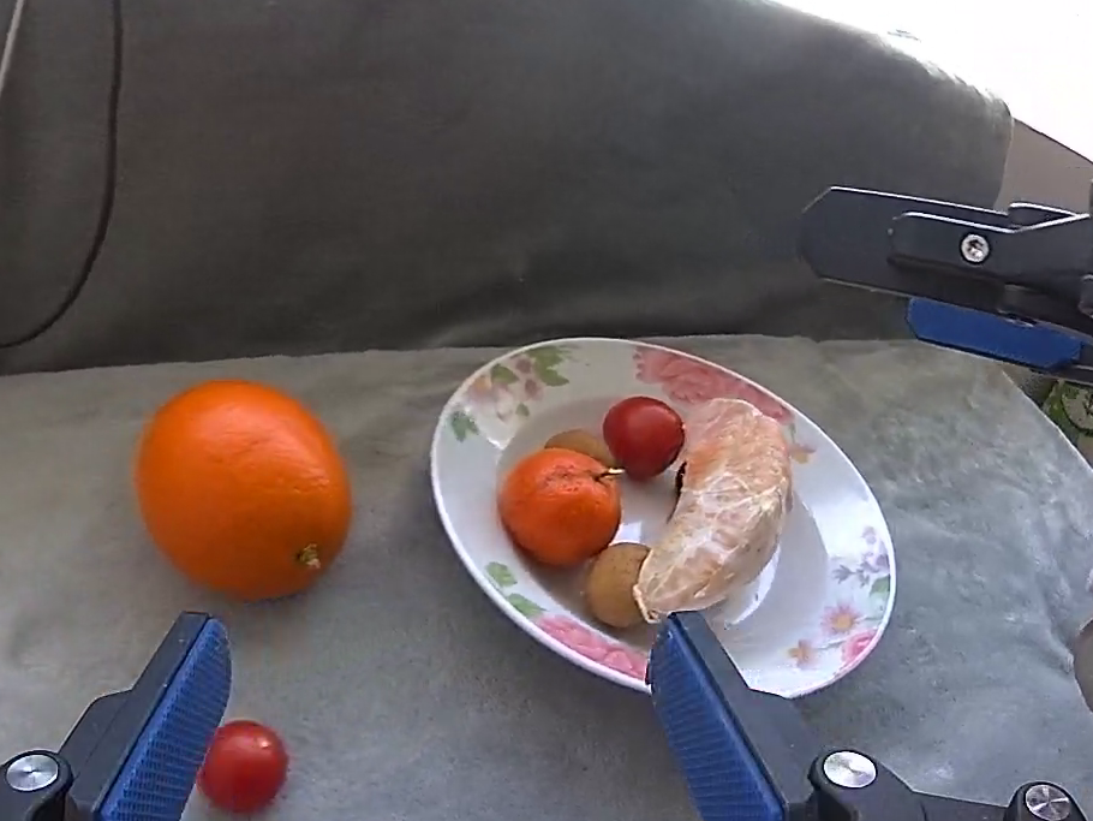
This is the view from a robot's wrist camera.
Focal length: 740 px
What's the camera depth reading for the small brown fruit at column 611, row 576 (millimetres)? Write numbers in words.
two hundred twenty-three millimetres

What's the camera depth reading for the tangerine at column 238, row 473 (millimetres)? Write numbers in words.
one hundred ninety-five millimetres

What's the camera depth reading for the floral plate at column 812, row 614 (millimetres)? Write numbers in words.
two hundred twenty-eight millimetres

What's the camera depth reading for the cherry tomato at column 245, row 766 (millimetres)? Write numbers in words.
one hundred sixty-six millimetres

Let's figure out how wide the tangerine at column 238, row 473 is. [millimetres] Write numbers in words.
sixty millimetres

